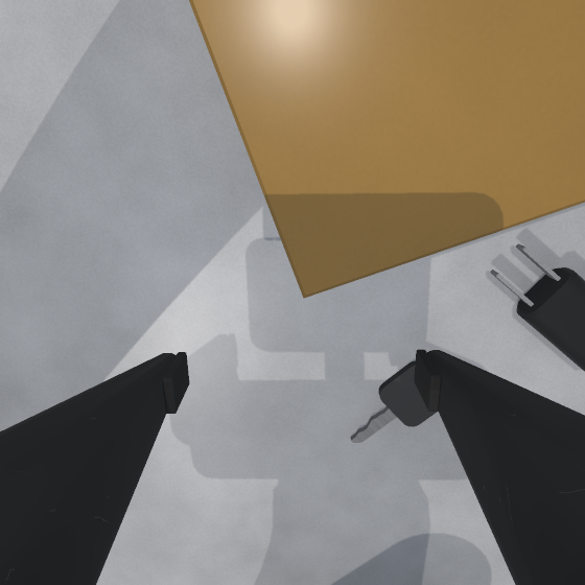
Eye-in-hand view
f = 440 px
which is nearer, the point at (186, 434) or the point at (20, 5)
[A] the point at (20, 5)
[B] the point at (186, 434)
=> [A]
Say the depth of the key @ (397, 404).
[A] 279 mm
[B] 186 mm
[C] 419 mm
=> [B]
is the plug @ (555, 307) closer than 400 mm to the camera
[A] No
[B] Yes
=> [B]
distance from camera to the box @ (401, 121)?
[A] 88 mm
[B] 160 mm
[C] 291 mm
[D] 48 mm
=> [A]
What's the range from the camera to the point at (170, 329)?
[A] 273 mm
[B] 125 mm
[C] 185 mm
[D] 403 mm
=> [C]
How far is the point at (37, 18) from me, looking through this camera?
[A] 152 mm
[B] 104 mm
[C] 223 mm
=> [A]
